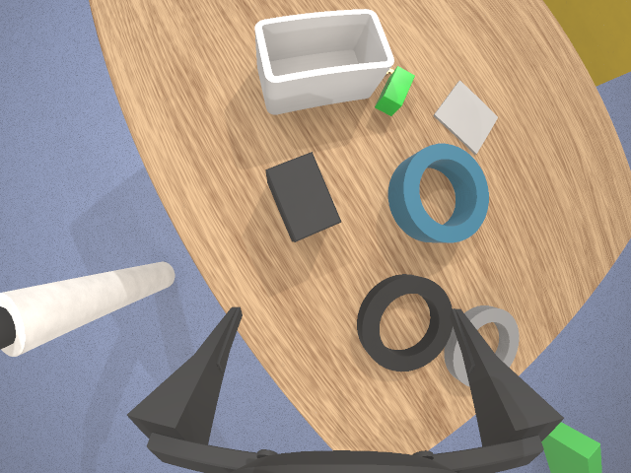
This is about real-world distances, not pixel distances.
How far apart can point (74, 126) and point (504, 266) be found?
143.7 cm

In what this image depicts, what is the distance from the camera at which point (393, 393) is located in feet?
1.189

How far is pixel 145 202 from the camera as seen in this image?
0.999 metres

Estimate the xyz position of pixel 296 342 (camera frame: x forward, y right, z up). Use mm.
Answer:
(349, -23, -121)

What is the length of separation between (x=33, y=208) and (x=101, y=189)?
37.3 cm

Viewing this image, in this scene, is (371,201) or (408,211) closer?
(408,211)

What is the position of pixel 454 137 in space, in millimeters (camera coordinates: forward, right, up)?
(377, 181, 133)

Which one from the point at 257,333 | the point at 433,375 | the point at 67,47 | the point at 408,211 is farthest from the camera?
the point at 67,47

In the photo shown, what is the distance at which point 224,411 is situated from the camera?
3.344ft

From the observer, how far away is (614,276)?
1.283m

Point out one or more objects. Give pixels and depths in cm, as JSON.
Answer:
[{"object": "bin", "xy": [319, 50], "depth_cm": 34.7}, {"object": "block", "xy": [394, 91], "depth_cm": 33.0}, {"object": "tile", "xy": [466, 116], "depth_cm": 37.5}]

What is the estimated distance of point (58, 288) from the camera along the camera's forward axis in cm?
40.5

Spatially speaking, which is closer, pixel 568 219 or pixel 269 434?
pixel 568 219

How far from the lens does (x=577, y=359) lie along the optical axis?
48.60 inches

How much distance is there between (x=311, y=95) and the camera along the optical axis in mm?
317

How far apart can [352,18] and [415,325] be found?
1.209 ft

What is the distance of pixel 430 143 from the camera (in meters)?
0.373

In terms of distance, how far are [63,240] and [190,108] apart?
3.406 ft
